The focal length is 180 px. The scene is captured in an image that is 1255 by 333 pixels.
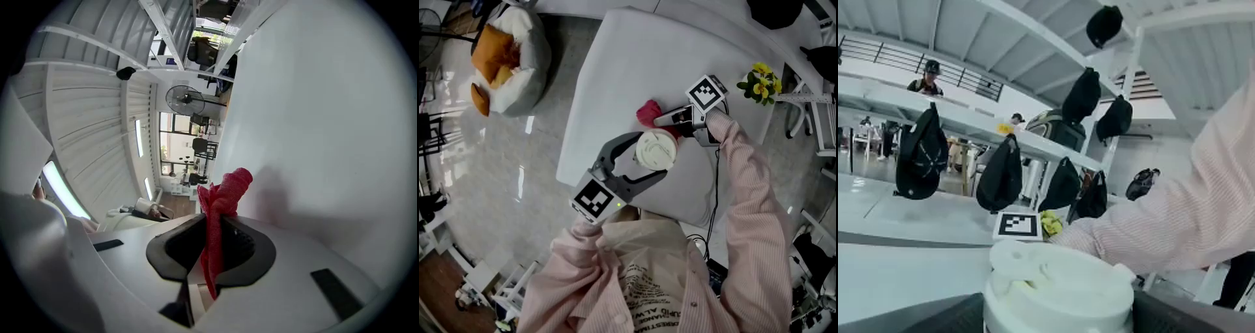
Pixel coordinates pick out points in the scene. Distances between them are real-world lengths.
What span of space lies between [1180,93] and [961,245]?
11.646 ft

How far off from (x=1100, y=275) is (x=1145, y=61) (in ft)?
9.252

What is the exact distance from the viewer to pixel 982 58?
99.5 centimetres

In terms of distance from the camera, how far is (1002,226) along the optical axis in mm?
230

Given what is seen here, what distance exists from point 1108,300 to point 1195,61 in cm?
303.8

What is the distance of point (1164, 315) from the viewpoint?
4.7 centimetres

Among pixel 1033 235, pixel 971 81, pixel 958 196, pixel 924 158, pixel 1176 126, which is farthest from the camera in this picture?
pixel 971 81

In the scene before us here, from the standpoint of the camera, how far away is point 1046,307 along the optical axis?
52mm

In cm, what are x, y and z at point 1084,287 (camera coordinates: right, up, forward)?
(1.7, -5.2, 6.6)

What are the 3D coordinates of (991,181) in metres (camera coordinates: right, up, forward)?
(-0.173, -0.042, 0.565)

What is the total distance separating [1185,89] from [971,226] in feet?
11.454

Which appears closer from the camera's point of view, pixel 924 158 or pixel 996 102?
pixel 924 158

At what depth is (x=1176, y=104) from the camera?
2.771 metres

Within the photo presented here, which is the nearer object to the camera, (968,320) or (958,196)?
(968,320)

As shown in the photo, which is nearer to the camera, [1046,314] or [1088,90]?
[1046,314]

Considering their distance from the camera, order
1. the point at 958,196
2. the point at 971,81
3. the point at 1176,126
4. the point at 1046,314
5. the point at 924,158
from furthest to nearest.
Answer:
the point at 971,81 → the point at 1176,126 → the point at 958,196 → the point at 924,158 → the point at 1046,314

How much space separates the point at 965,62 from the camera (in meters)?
1.038

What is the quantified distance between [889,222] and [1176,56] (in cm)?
314.4

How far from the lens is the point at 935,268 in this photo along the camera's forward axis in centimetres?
30.7

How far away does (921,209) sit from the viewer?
65.3 cm

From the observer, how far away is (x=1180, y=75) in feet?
7.583

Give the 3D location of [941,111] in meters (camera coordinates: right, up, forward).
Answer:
(-0.303, 0.169, 0.507)

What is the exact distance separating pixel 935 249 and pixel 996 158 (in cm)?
32.6
